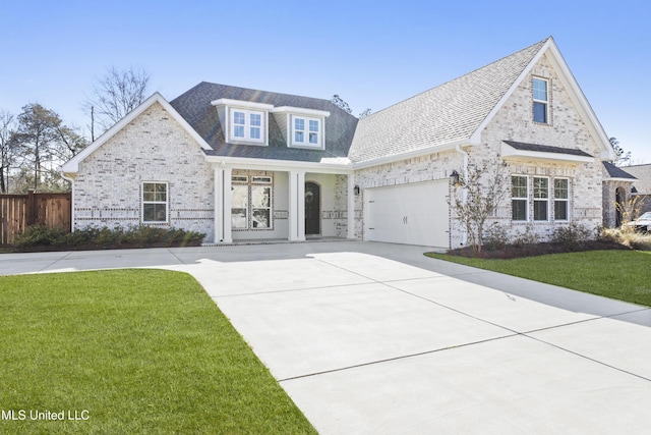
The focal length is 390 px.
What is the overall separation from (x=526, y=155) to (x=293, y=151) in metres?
9.40

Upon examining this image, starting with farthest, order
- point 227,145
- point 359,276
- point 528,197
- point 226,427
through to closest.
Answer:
point 227,145
point 528,197
point 359,276
point 226,427

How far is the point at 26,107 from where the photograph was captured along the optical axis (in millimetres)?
28312

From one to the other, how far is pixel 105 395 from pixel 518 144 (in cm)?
1353

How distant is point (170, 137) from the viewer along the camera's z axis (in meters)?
14.8

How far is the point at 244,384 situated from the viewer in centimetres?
306

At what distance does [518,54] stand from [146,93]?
25470mm

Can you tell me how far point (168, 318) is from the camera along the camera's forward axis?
15.7 ft

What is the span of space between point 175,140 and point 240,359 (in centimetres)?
1313

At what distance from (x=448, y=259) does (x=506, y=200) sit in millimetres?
4165

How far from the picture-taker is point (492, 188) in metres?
12.2

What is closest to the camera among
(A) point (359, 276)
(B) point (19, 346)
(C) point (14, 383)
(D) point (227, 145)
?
(C) point (14, 383)

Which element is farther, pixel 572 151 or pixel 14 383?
pixel 572 151

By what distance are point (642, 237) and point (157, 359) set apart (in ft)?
54.6

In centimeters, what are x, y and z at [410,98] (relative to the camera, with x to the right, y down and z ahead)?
(402, -564, 1825)

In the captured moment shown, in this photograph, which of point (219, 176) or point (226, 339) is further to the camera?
point (219, 176)

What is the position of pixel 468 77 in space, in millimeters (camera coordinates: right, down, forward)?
(5727, -5585, 15438)

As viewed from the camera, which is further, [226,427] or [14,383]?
[14,383]

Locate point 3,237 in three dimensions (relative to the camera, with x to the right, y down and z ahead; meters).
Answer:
(-11.27, 0.71, 13.48)

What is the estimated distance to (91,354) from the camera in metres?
3.60

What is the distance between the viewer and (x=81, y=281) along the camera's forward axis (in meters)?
6.90

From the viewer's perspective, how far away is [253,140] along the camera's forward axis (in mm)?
16953

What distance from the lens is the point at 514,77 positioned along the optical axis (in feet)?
42.2
